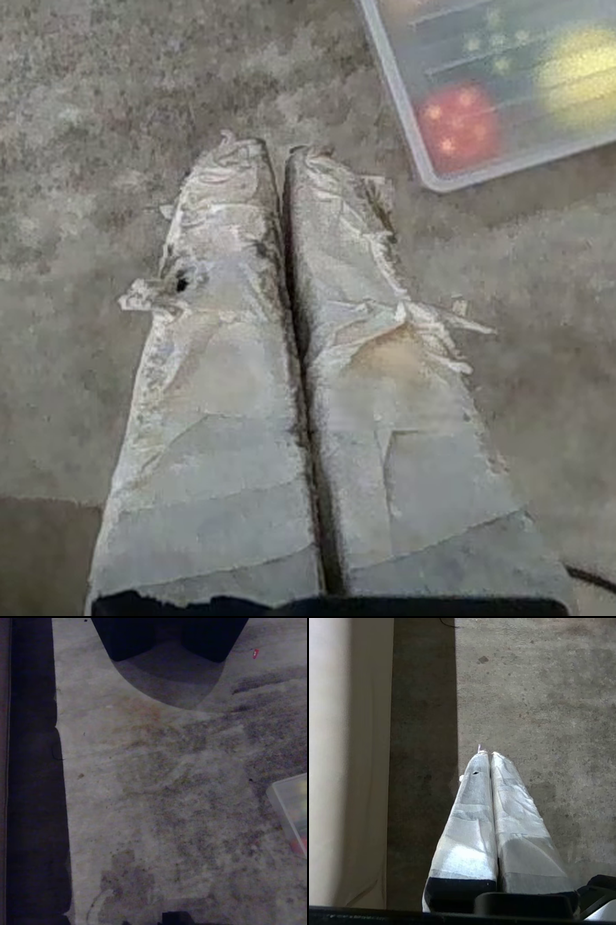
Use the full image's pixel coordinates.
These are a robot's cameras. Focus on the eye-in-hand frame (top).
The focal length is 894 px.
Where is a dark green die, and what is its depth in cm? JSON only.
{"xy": [488, 41], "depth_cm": 56.6}
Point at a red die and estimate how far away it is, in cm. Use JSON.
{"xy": [457, 126], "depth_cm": 56.1}
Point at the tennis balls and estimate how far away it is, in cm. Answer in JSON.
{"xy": [593, 78], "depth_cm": 55.7}
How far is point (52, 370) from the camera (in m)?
0.615
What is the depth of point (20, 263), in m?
0.625
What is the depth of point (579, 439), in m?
0.585
